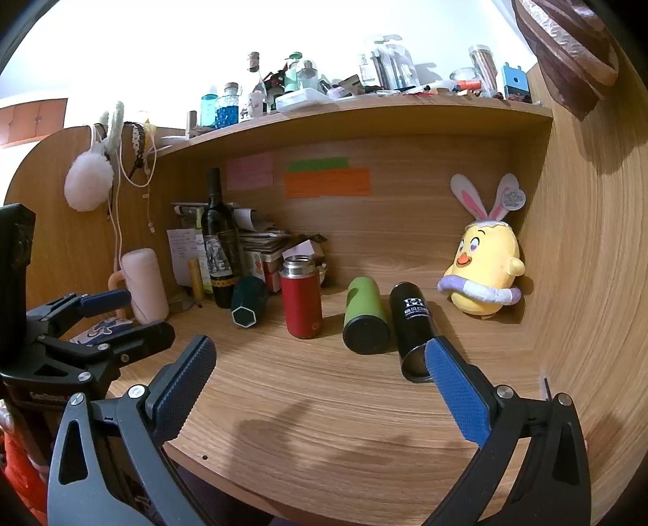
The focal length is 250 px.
### A curtain drawn sideways across the camera's view hides the green cup near (365, 335) sooner than the dark wine bottle near (217, 221). Was it drawn from the left or right?
right

### Which way does the dark wine bottle near (217, 221) slide in the picture if it's pulled toward the green cup near (365, 335), right or left?
right

